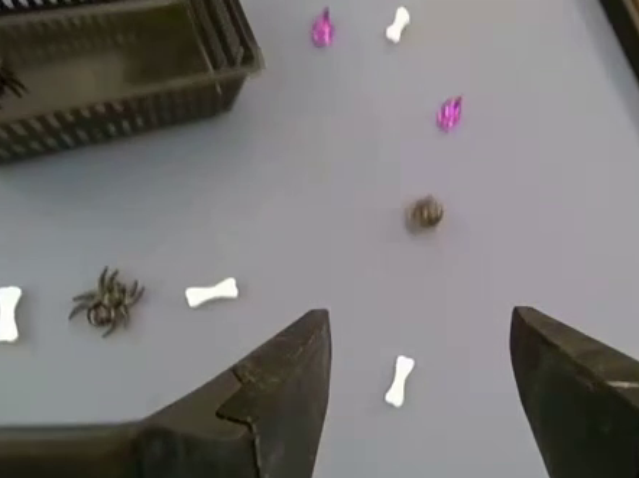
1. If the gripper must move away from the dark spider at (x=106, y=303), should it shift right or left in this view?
right
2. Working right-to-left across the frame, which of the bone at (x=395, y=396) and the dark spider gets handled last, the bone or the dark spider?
the dark spider
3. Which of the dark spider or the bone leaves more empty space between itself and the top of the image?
the bone
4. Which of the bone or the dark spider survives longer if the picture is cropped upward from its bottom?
the dark spider
